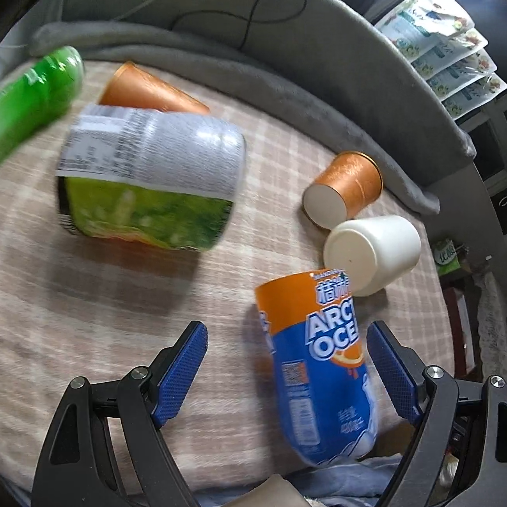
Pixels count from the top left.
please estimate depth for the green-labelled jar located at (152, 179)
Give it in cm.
It's roughly 9.2 cm from the lens.
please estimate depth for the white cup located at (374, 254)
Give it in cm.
It's roughly 18.8 cm from the lens.
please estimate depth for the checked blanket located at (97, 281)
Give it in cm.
It's roughly 11.5 cm from the lens.
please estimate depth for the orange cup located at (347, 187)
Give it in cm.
It's roughly 22.0 cm from the lens.
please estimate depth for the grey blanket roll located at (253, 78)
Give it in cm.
It's roughly 24.4 cm from the lens.
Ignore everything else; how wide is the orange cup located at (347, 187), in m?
Just about 0.056 m.
